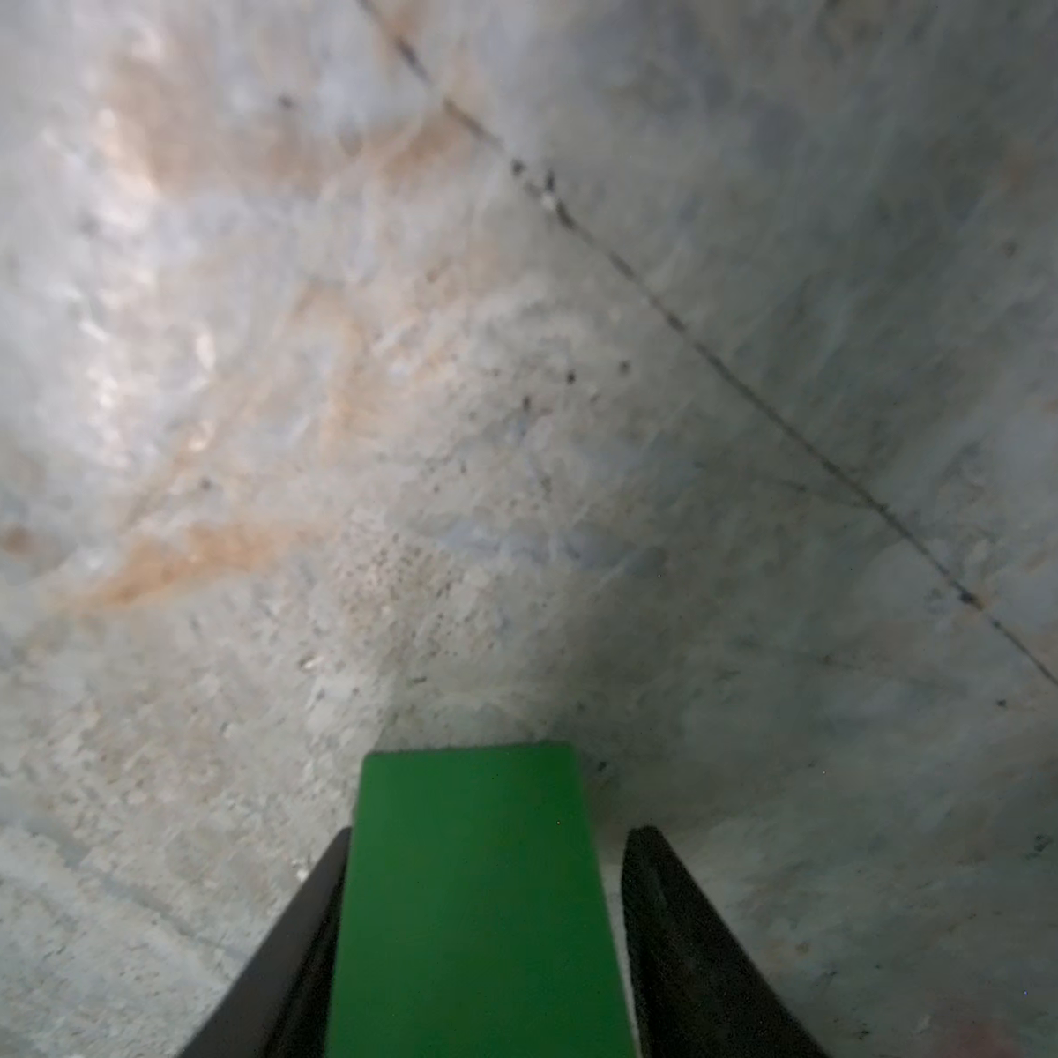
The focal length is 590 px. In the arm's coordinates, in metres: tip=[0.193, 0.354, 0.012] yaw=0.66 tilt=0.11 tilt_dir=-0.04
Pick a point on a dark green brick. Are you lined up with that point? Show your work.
Dark green brick: at (474, 897)
Where the gripper would land: (485, 817)
Gap right in the image ~ -0.004 m
Gap up in the image ~ 0.018 m, ignoring height (the point only appears below the landing spot because of the viewpoint)
Image right, in the arm's axes = (cos(yaw), sin(yaw)) = (cos(0.66), sin(0.66)) = (0.790, 0.613)
Image up, in the arm's axes = (-sin(yaw), cos(yaw)) = (-0.613, 0.790)
Move = gap right * image right + gap up * image up = -0.004 * (0.790, 0.613) + 0.018 * (-0.613, 0.790) = (-0.014, 0.012) m
New position = tip + move = (0.193, 0.354) + (-0.014, 0.012) = (0.179, 0.366) m
Length of the move = sqrt((-0.014)**2 + 0.012**2) = 0.018 m
Lined up (within 0.02 m)? 0.018 < 0.02, so yes
